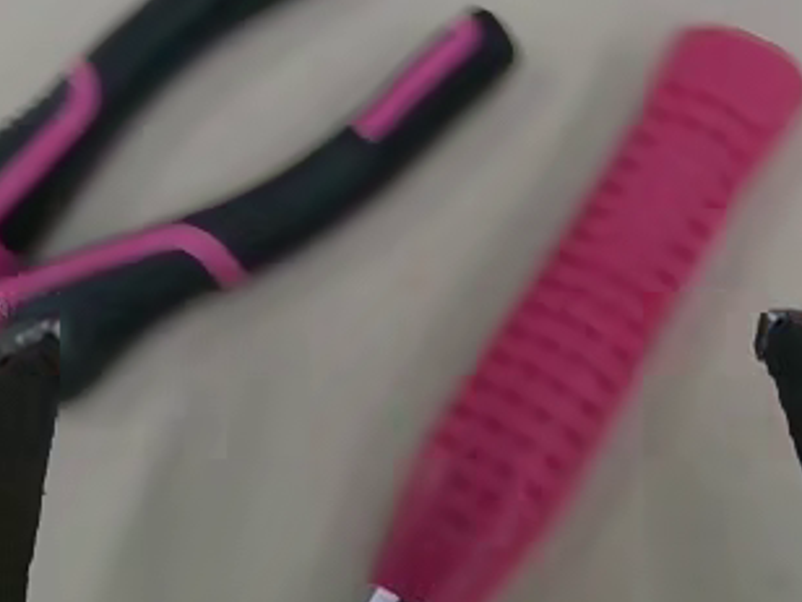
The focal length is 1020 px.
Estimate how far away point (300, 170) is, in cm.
16.2
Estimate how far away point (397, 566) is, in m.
0.14
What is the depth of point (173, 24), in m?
0.17
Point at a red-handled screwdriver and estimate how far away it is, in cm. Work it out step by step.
Location: (503, 459)
Endpoints: (438, 419), (565, 497)
Apparent size = √((565 − 438)² + (497 − 419)²) = 149 px
True size ≈ 2.1 cm
Depth = focal length × true size / apparent size = 1020 × 2.1 / 149 = 14.4 cm
